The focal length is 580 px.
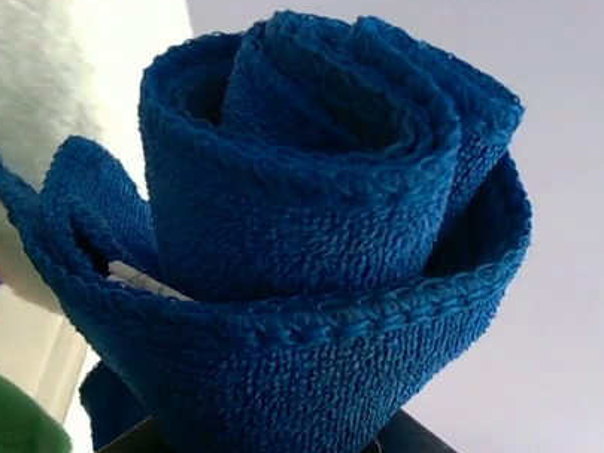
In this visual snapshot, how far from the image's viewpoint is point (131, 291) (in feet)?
0.224

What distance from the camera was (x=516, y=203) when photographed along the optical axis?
0.272 feet

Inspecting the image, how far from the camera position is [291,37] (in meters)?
0.075

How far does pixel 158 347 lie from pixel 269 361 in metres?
0.013

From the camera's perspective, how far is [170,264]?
75mm

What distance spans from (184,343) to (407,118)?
0.037 metres

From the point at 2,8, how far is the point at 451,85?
122mm

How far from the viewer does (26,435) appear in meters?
0.163

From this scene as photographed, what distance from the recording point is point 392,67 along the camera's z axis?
7.6 centimetres

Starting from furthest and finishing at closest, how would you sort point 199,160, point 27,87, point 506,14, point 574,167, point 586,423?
point 586,423, point 574,167, point 506,14, point 27,87, point 199,160

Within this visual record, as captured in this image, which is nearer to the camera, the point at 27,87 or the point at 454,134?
the point at 454,134

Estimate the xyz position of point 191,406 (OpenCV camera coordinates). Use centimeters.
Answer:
(-1.4, 2.2, 7.1)

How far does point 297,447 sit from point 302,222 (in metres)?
0.034

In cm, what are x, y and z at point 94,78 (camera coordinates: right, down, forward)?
(-5.8, -4.2, 16.9)

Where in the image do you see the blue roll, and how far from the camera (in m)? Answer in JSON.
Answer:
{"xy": [313, 279], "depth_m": 0.068}

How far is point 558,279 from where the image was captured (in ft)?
1.531

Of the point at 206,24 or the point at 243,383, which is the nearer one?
the point at 243,383

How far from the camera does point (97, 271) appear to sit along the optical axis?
0.262 ft
